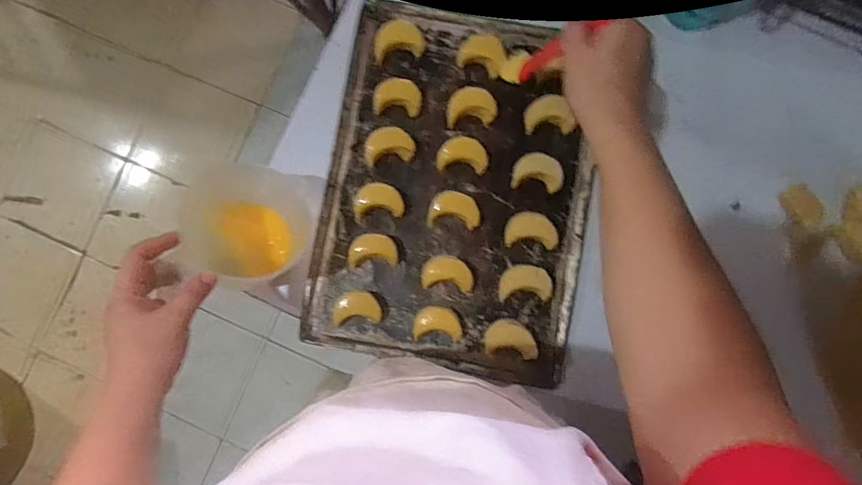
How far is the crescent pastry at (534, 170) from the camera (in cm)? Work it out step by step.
Opposite edges: (511, 174), (564, 174)
True size ≈ 6.6 cm
Size in the image = 564 − 511 = 53 px
Focal length ≈ 470 px
Depth = focal length × true size ÷ size in the image = 470 × 6.6 ÷ 53 = 58.5 cm
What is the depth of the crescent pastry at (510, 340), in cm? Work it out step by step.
Opposite edges: (483, 337), (537, 345)
True size ≈ 6.7 cm
Size in the image = √((537 − 483)² + (345 − 337)²) = 55 px
Depth = focal length × true size ÷ size in the image = 470 × 6.7 ÷ 55 = 57.3 cm
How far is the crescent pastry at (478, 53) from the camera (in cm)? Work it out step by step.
Opposite edges: (460, 45), (505, 60)
True size ≈ 6.1 cm
Size in the image = √((505 − 460)² + (60 − 45)²) = 47 px
Depth = focal length × true size ÷ size in the image = 470 × 6.1 ÷ 47 = 61.0 cm
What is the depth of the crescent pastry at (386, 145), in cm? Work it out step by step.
Opposite edges: (363, 146), (416, 146)
True size ≈ 6.6 cm
Size in the image = 416 − 363 = 53 px
Depth = focal length × true size ÷ size in the image = 470 × 6.6 ÷ 53 = 58.5 cm
